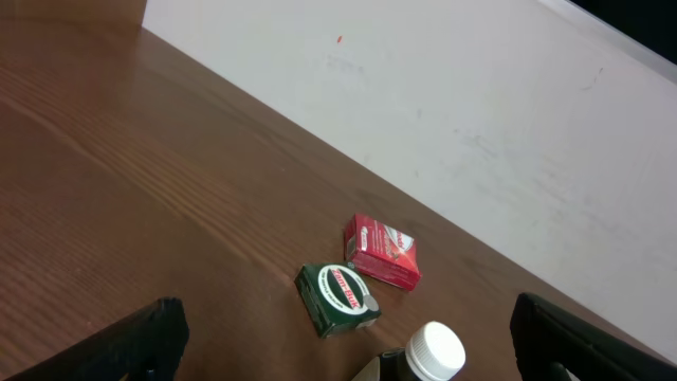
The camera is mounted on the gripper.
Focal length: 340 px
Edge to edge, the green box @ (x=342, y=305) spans 6.1 cm.
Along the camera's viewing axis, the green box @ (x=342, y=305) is 30.2 cm out.
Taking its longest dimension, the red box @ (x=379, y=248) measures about 9.6 cm.
